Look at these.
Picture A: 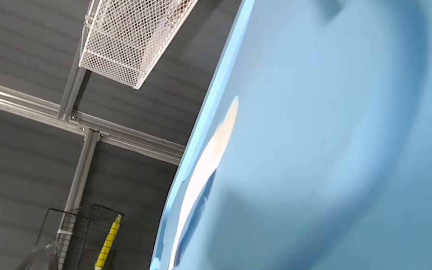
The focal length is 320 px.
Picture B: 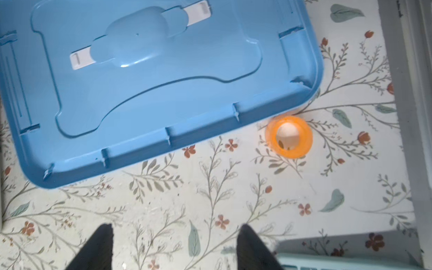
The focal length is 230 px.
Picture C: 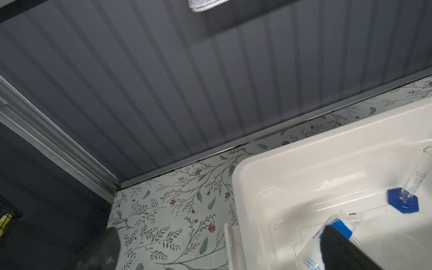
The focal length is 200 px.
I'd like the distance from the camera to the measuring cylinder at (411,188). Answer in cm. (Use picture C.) Close to 31.4 cm.
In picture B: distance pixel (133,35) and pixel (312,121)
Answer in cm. They're about 20.8 cm apart.
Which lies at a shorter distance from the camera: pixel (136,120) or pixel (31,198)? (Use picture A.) pixel (31,198)
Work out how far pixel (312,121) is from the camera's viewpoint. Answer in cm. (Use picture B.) About 25.9 cm from the camera.
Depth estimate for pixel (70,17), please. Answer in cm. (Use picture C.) Around 35.1 cm.
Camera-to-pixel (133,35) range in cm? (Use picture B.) Depth: 23.8 cm.
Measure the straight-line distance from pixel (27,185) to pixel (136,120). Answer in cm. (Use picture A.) They're about 32.1 cm apart.
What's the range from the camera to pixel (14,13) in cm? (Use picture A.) 57.0 cm or so.
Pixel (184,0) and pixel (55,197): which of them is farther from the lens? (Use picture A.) Pixel (55,197) sits farther back.
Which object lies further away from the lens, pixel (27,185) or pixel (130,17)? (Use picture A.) Pixel (27,185) is the more distant one.
